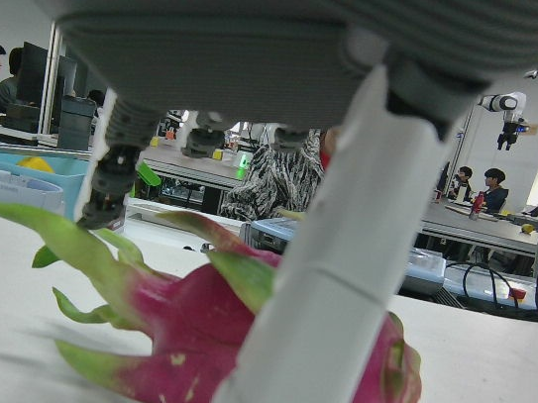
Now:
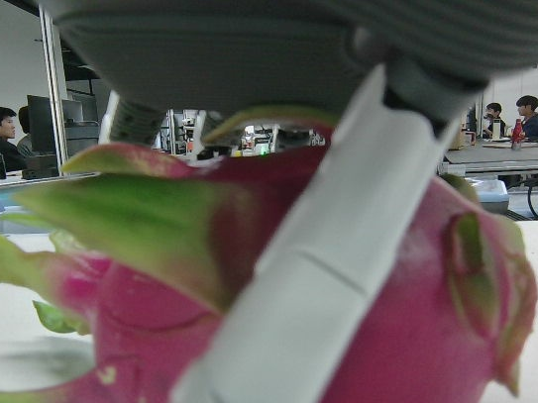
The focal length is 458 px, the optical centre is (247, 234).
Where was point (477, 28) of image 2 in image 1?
on the gripper
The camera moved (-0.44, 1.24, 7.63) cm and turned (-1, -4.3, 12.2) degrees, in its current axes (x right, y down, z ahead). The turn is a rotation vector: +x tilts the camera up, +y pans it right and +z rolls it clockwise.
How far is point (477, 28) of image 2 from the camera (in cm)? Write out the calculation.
In image 1: it moves with the camera, so can't triangulate
Depth ~ 6.0 cm
